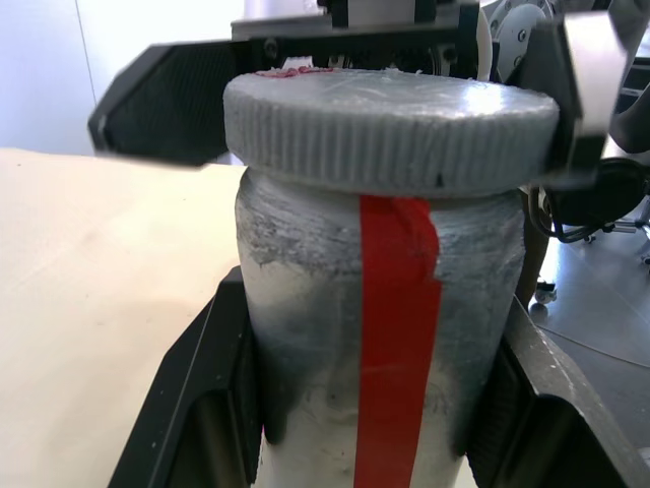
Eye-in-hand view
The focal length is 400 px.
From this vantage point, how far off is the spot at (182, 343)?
0.065 m.
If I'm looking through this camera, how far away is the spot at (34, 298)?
0.298 m.
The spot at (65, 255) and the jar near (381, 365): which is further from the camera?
The spot at (65, 255).
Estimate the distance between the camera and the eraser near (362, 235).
Not found.
